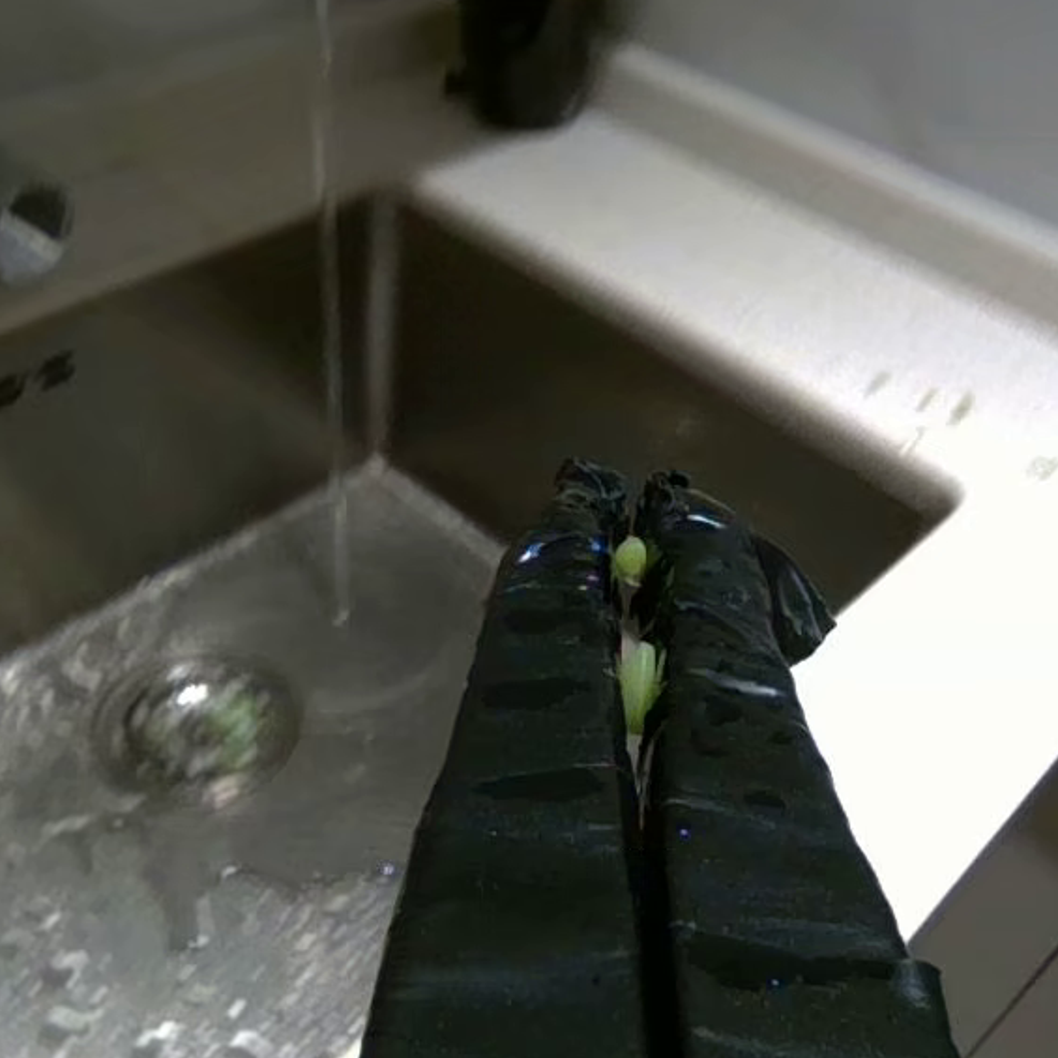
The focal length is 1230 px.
Which side border of the image, right or left, has more space between it and the drain? Answer in JSON.
Answer:
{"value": "right"}
Would turning the camera to the left make the drain drift toward the edge of the frame? Answer in JSON.
Answer:
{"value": "no"}
